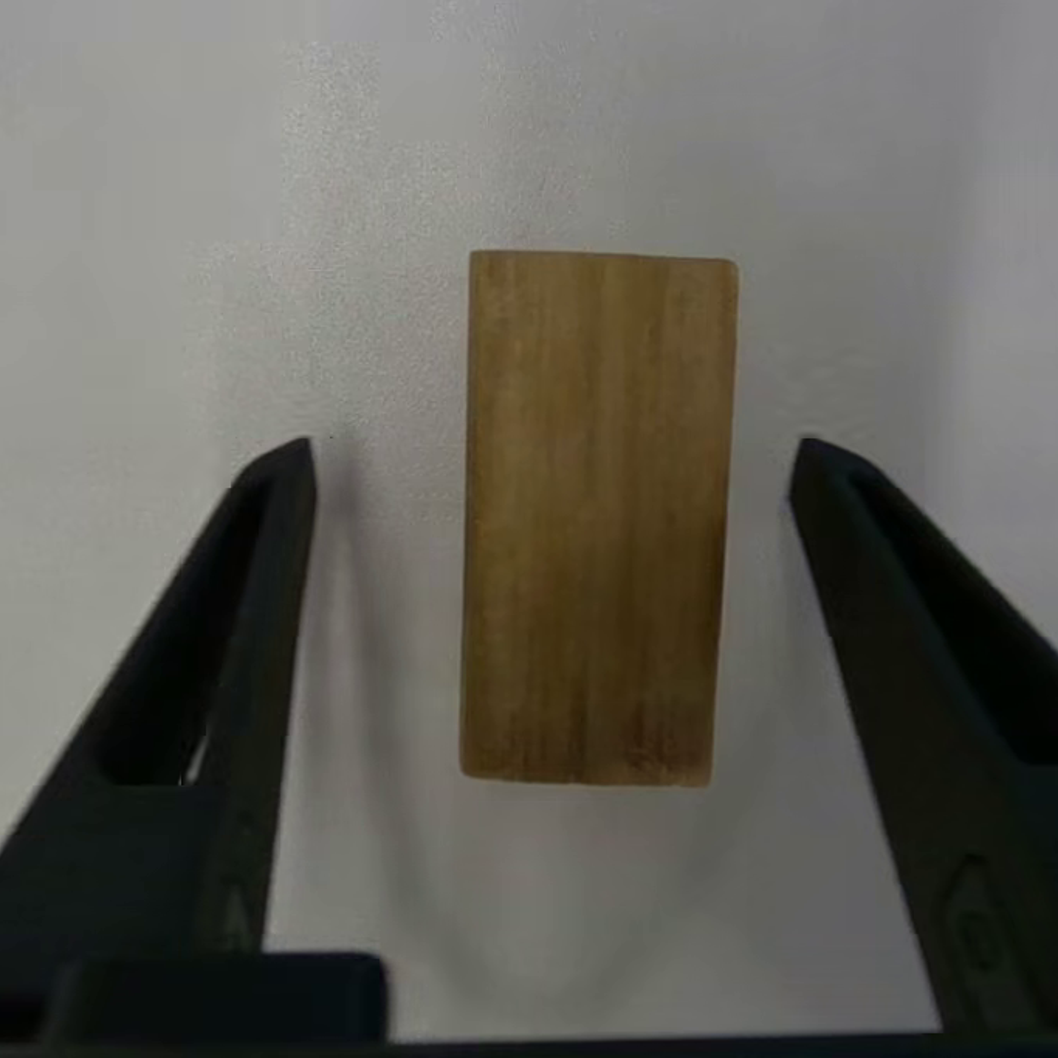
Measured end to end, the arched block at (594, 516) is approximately 56 mm.
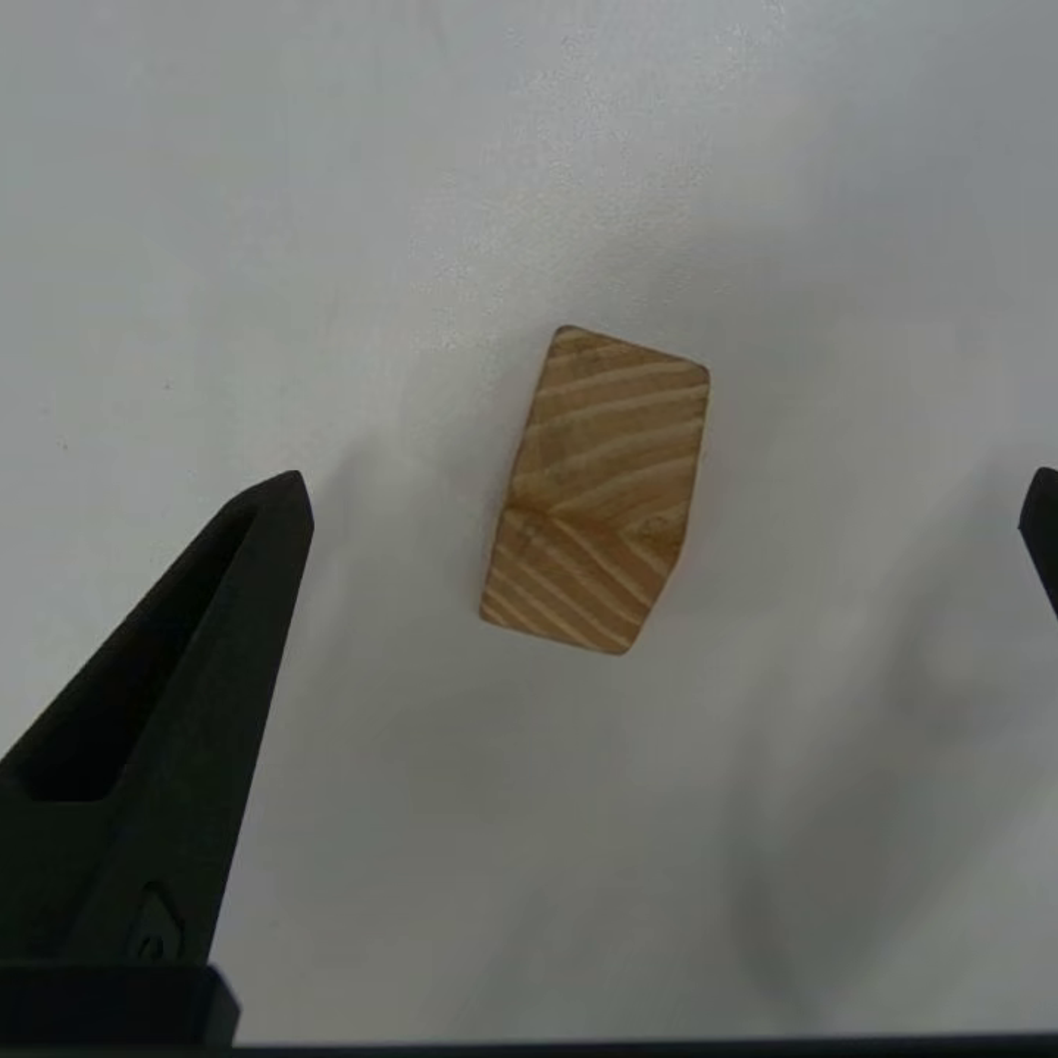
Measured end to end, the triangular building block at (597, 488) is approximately 48 mm.
